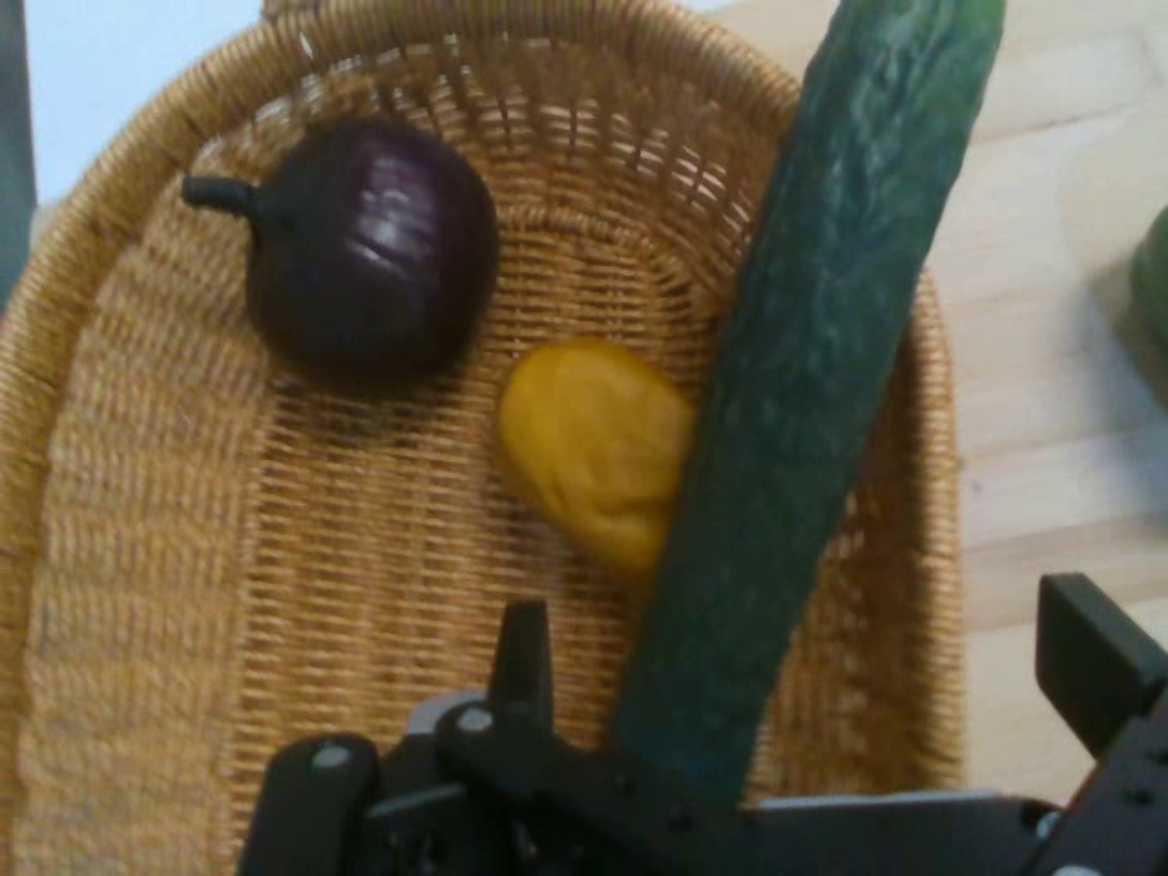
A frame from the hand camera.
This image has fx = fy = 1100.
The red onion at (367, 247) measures 7 centimeters across.
